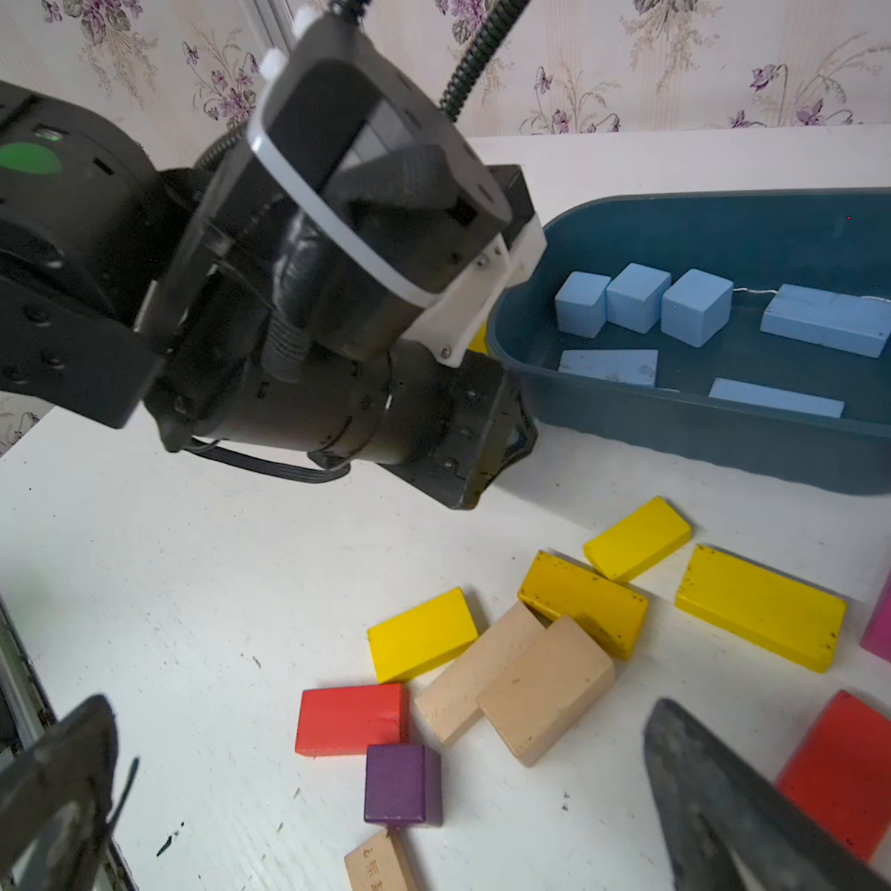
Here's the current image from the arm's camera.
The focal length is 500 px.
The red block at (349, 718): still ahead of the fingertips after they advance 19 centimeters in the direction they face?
no
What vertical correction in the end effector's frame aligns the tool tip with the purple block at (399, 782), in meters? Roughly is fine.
down by 0.15
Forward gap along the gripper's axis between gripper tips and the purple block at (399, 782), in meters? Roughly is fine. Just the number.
0.08
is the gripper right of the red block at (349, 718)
yes
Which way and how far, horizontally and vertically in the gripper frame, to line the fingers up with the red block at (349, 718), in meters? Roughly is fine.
left by 0.02 / down by 0.16
